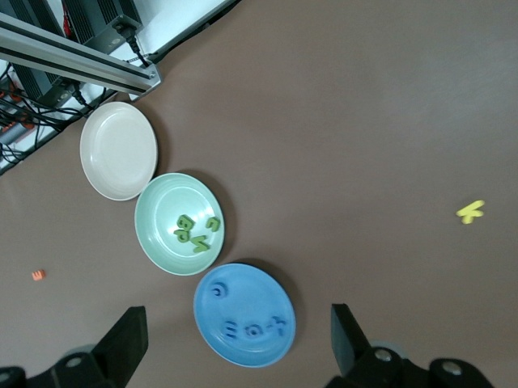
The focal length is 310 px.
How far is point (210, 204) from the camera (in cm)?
58.1
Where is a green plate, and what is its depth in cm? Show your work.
Location: (179, 216)
Endpoints: (179, 174), (179, 275)
Size in pixels = 275 - 174 = 101 px
Actual size ≈ 19.6 cm
Distance = focal length × actual size / size in pixels = 310 × 19.6 / 101 = 60.2 cm
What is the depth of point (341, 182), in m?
0.51
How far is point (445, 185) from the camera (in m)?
0.46
